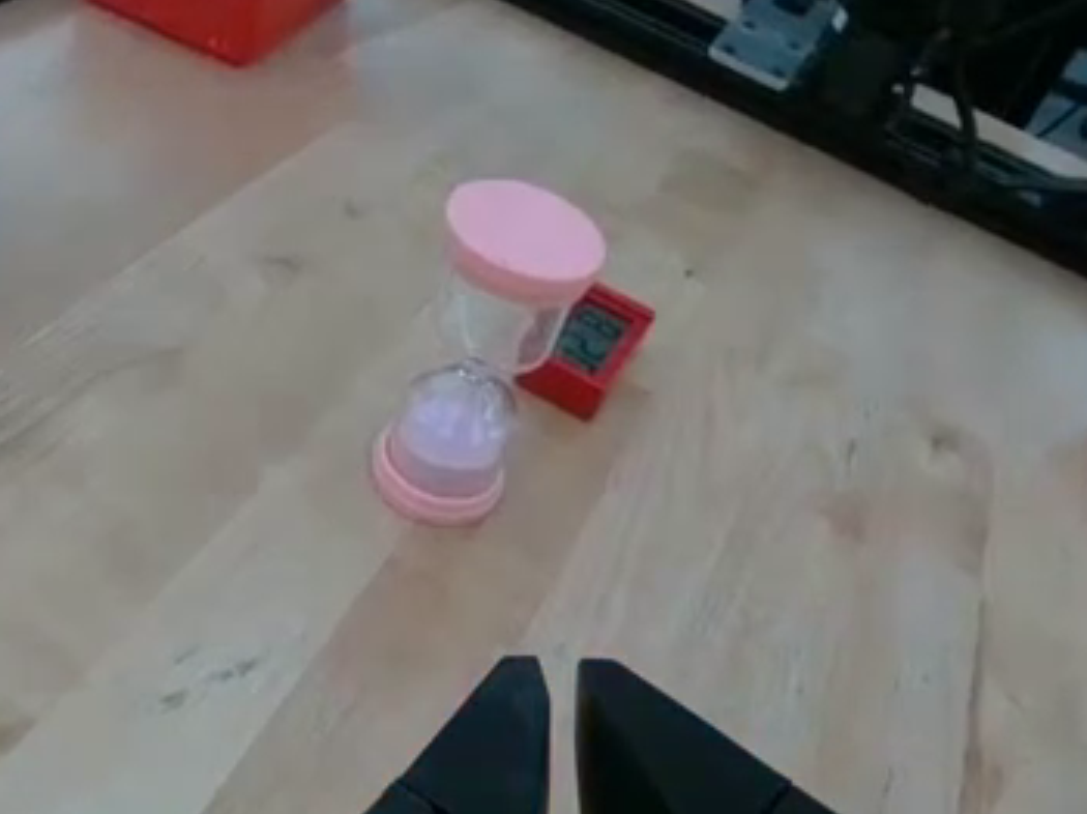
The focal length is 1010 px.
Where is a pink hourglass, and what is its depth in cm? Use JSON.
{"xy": [529, 246], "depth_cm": 25.8}
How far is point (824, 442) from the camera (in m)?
0.40
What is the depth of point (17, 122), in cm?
40.0
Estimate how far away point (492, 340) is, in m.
0.28
